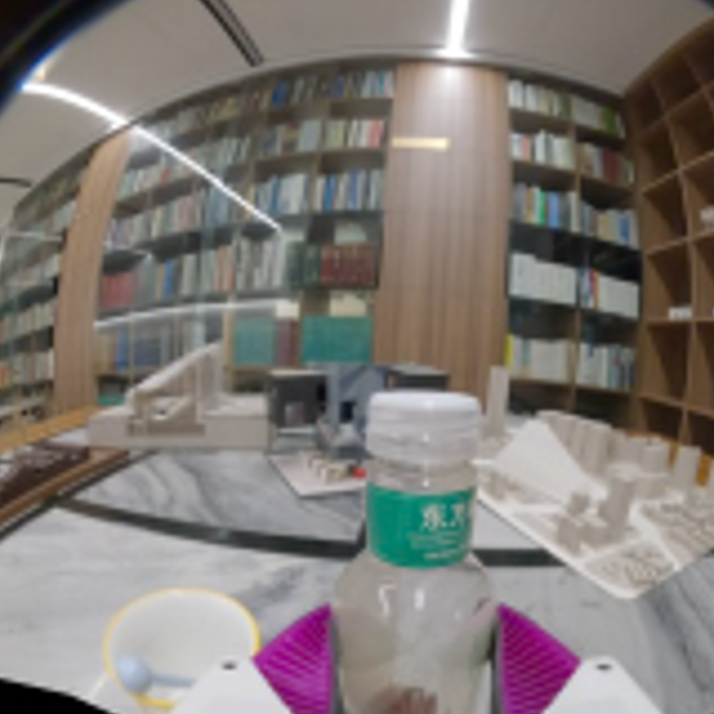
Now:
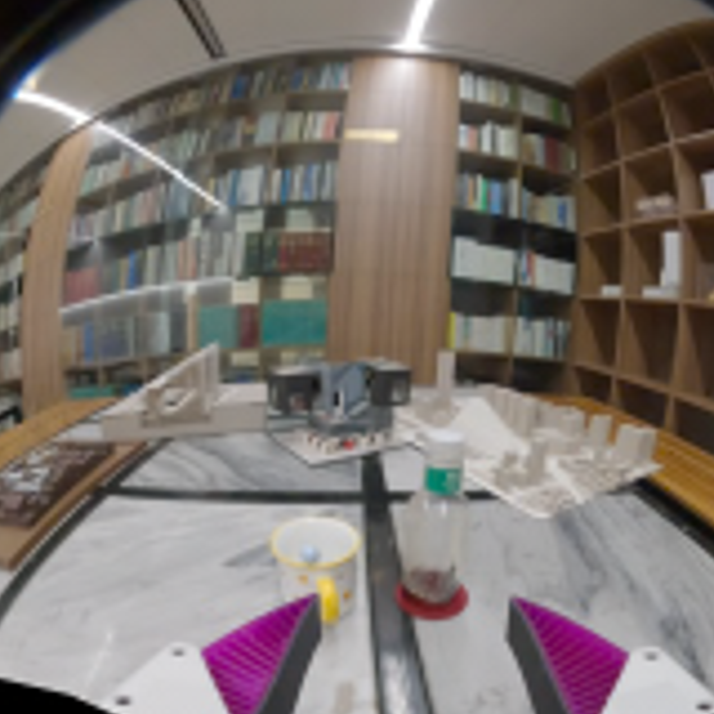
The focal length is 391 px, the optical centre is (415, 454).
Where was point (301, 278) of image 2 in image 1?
[346, 294]
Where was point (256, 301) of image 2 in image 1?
[296, 315]
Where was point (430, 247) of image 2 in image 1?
[485, 262]
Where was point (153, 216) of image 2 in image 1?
[191, 223]
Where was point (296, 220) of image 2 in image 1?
[345, 233]
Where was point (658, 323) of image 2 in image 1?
out of view
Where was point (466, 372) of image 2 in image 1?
[524, 403]
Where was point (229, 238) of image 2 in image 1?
[270, 248]
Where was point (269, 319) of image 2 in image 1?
[311, 335]
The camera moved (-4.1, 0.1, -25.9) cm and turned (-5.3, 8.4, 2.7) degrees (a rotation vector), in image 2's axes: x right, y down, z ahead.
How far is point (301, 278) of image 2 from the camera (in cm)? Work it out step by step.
Same point in image 1: (346, 294)
Lens distortion: too large to triangulate
Estimated depth: about 225.1 cm
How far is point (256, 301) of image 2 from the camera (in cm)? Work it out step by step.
Same point in image 1: (296, 315)
Lens distortion: too large to triangulate
Estimated depth: about 222.9 cm
